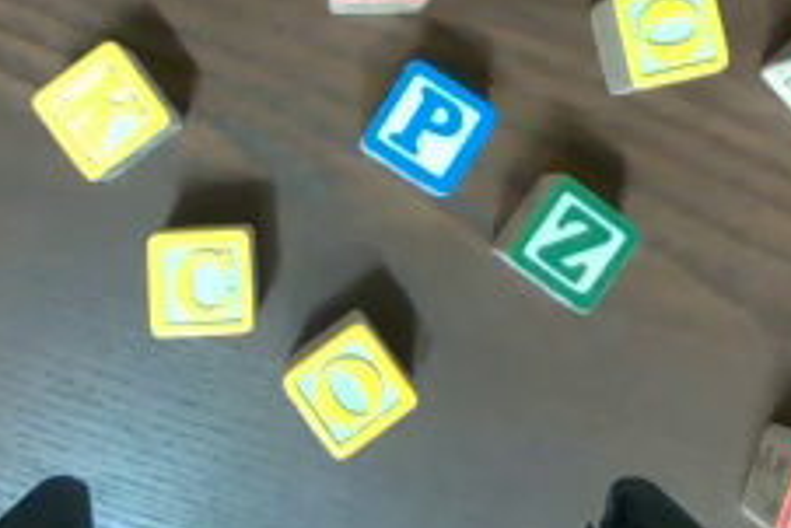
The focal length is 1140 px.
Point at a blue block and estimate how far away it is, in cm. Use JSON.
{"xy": [432, 127], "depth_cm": 33.0}
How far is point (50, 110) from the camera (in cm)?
32.9
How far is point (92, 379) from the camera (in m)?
0.36
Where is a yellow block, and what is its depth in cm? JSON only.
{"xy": [351, 393], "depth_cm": 32.8}
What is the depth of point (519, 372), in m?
0.36
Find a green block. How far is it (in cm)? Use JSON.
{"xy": [572, 236], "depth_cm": 33.0}
